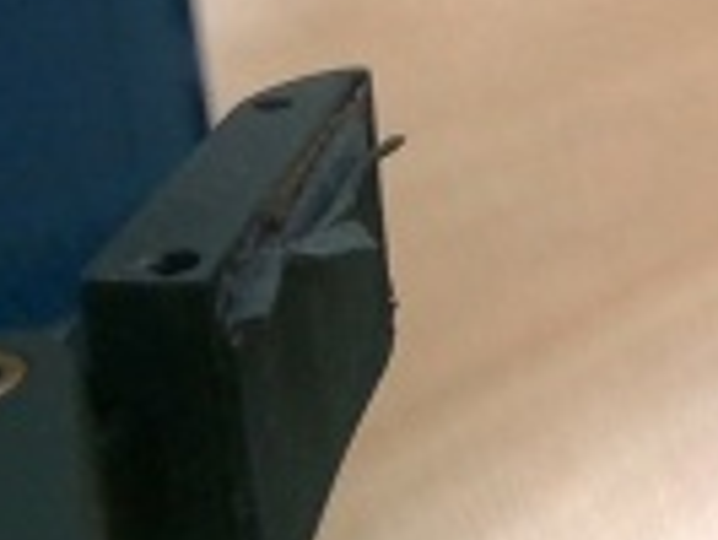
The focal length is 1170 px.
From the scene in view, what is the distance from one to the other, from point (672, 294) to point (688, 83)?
63mm

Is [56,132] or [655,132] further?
[655,132]

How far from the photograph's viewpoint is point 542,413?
0.189m

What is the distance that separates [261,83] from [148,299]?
18.2cm

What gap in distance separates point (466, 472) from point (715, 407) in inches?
1.65

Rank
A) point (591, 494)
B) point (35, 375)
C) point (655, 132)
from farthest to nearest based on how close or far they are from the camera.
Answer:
point (655, 132) → point (591, 494) → point (35, 375)

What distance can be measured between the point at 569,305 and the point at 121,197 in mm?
75

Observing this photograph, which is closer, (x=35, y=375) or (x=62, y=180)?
(x=35, y=375)

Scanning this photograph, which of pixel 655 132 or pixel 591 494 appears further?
pixel 655 132

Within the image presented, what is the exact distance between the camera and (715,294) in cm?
20.4

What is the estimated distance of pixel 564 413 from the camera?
189mm

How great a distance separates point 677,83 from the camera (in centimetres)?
24.6

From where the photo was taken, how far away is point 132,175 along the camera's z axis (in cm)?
19.5

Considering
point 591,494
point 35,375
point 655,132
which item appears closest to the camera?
point 35,375

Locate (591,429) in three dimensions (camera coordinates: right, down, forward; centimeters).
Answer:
(3.7, 2.6, 18.6)

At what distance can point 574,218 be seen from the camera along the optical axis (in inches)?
8.62

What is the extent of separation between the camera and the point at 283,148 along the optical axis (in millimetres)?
89

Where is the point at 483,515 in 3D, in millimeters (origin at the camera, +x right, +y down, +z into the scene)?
(19, 36, 177)

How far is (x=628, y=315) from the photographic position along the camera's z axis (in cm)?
20.1

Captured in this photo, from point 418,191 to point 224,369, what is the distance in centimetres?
15.4

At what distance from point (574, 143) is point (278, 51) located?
0.223 ft

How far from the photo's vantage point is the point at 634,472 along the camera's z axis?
0.179m

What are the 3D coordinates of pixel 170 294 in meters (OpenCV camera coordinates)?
(-0.010, 0.001, 0.073)
